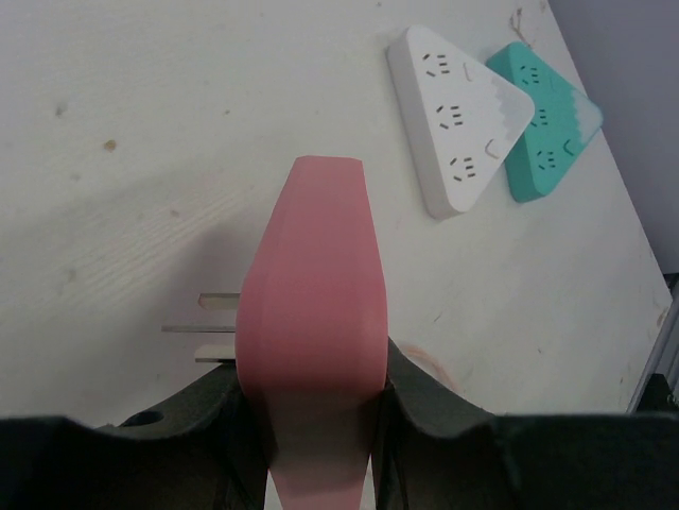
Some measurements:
how far between the white strip at (x=451, y=118) and the teal strip at (x=546, y=128)
(A) 34 cm
(B) 21 cm
(C) 55 cm
(D) 13 cm

D

how far between the spot at (x=282, y=240) and the spot at (x=413, y=194)
(A) 51 cm
(B) 25 cm
(C) 12 cm
(D) 106 cm

B

how far between the spot at (x=581, y=265) and the spot at (x=183, y=118)
(A) 25 cm
(B) 44 cm
(C) 132 cm
(D) 76 cm

B

